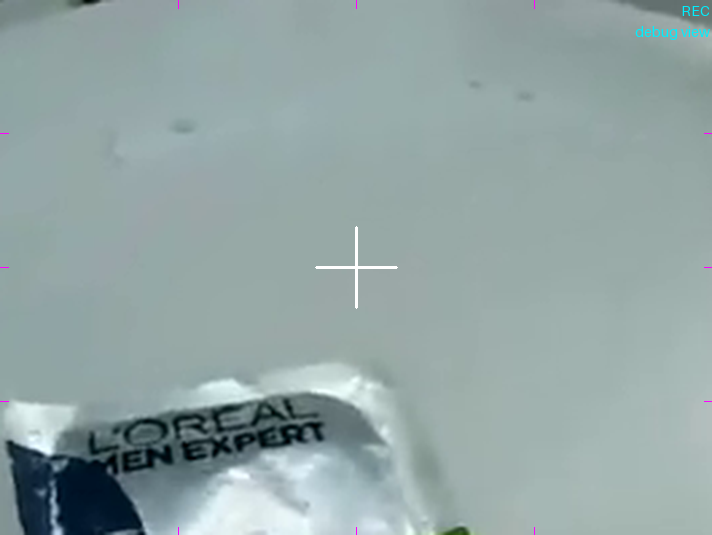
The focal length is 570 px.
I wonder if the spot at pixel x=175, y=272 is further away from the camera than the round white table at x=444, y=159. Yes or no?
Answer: no
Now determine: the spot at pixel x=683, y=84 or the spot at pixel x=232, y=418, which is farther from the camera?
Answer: the spot at pixel x=683, y=84
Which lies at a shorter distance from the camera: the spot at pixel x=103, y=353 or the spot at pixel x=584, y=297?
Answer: the spot at pixel x=103, y=353
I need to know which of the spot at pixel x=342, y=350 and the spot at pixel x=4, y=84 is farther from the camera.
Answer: the spot at pixel x=4, y=84
